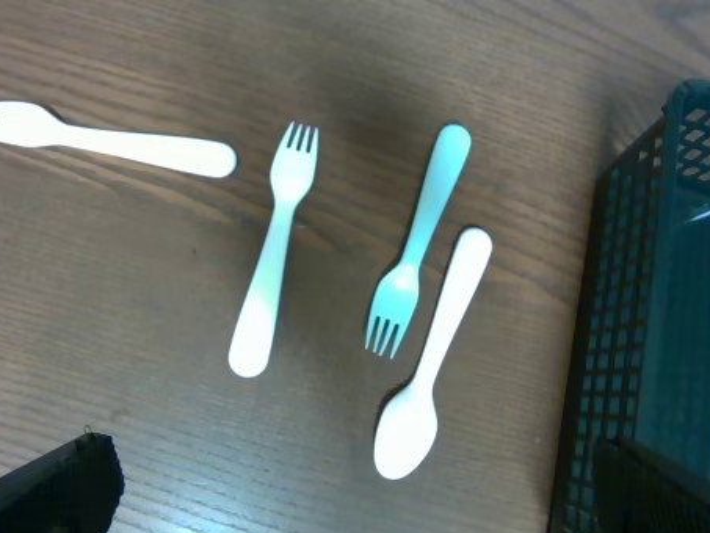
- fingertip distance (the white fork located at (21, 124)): 31cm
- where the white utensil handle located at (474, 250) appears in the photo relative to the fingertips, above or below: above
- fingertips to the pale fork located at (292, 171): 24cm
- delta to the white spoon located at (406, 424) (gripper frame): right by 3cm / down by 13cm / forward by 16cm
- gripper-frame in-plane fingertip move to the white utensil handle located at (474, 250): right by 8cm / down by 5cm
